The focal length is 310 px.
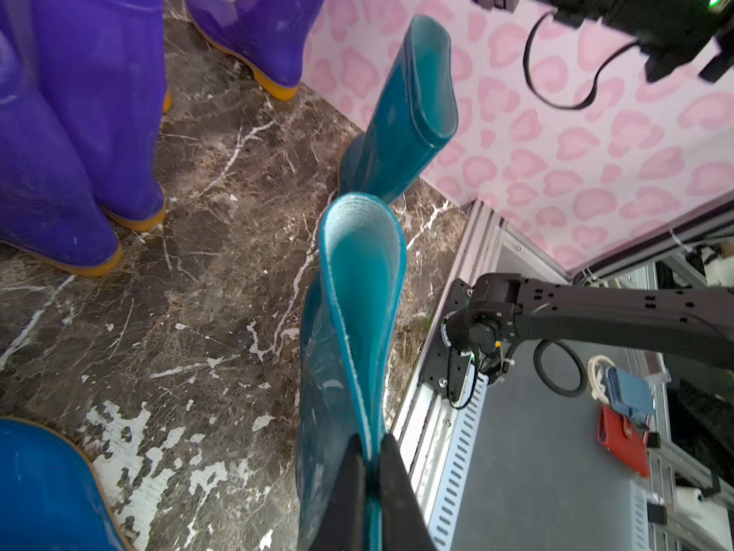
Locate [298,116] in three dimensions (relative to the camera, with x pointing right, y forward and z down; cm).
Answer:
(-12.7, 57.6, -27.7)

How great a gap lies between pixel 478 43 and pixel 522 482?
0.659m

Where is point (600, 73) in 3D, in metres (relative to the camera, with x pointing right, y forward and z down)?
(0.353, 0.459, -0.285)

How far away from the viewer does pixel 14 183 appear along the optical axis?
0.223 metres

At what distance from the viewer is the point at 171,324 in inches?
14.70

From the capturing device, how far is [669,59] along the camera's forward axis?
0.193 m

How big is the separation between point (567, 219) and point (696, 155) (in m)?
0.202

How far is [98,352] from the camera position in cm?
33.7

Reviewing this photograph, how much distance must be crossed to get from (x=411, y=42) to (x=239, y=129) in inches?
13.05

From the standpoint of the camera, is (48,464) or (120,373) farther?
(120,373)

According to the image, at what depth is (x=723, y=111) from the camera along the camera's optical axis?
42.9 cm

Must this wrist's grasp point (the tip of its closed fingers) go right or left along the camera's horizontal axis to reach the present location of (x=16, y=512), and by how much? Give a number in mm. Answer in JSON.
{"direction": "left", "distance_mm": 267}

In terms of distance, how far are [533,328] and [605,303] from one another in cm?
7.9

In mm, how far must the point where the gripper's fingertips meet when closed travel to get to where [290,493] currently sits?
331

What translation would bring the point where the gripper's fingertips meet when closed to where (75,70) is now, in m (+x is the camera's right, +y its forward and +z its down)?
(-0.208, 0.125, -0.187)

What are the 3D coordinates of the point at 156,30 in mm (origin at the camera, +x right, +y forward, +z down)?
(-147, 216, -160)

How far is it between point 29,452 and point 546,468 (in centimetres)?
64.2

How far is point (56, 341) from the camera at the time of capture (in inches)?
12.88

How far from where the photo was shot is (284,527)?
34.3 cm

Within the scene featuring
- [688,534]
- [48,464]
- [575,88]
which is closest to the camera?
[48,464]

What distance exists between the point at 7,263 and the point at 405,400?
494 mm

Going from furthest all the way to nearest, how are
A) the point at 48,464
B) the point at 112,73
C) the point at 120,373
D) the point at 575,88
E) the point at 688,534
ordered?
the point at 688,534 → the point at 575,88 → the point at 120,373 → the point at 48,464 → the point at 112,73

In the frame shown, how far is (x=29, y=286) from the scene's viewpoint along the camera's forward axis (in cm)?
33.5

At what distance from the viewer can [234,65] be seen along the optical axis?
0.560 metres

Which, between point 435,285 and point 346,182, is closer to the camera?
point 346,182

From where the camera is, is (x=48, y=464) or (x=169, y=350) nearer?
(x=48, y=464)

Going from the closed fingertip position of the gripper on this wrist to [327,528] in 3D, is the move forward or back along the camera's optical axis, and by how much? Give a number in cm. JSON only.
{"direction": "back", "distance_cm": 3.4}
